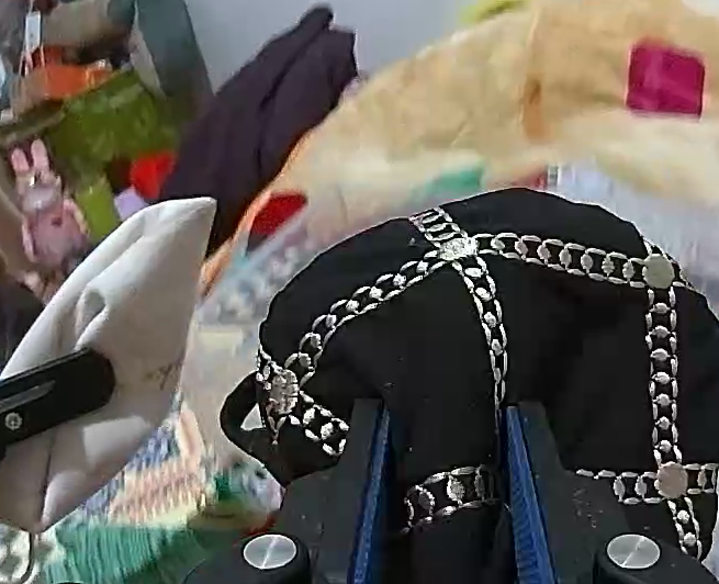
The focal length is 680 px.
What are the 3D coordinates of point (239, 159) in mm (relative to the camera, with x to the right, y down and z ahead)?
(-167, -181, 919)

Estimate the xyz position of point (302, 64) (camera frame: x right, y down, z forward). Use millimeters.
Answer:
(-92, -344, 993)

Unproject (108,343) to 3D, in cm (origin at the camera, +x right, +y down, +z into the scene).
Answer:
(-7.6, 1.6, 19.5)

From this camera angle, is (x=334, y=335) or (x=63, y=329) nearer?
(x=334, y=335)

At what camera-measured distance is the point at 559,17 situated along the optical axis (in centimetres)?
72.5

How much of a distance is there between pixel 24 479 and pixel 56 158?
1.66m

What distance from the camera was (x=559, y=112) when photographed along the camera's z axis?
690 mm

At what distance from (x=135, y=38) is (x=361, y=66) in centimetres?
63.8

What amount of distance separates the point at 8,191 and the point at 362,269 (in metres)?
1.94

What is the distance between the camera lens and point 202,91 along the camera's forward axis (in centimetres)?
189.2

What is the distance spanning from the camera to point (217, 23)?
1.79 meters

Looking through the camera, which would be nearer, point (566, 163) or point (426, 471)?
point (426, 471)

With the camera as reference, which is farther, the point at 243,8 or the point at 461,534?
the point at 243,8

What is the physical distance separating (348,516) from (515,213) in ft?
0.25

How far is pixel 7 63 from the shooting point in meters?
1.80

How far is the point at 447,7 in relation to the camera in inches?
60.00

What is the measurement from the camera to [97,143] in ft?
5.29

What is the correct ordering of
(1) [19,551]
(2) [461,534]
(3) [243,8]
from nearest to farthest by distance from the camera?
1. (2) [461,534]
2. (1) [19,551]
3. (3) [243,8]

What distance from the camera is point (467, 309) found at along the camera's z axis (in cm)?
12.5

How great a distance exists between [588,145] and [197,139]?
603 mm

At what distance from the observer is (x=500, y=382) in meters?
0.12

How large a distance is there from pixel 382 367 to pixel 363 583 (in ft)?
0.17

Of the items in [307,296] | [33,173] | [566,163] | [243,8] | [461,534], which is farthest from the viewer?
[243,8]
